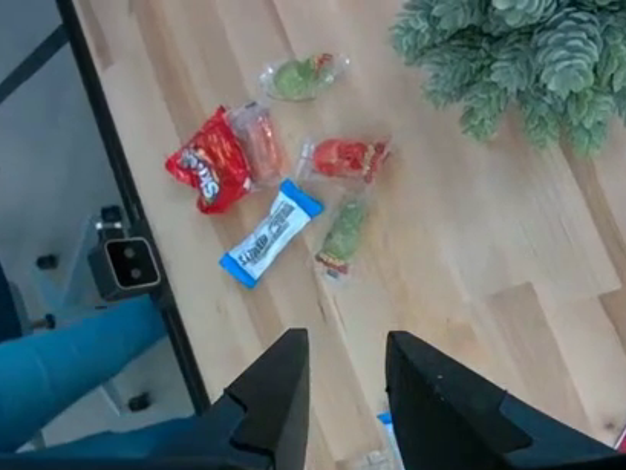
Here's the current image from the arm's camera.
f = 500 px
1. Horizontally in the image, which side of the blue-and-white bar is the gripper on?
right
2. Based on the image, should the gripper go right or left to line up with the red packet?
left
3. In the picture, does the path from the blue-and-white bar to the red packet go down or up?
up
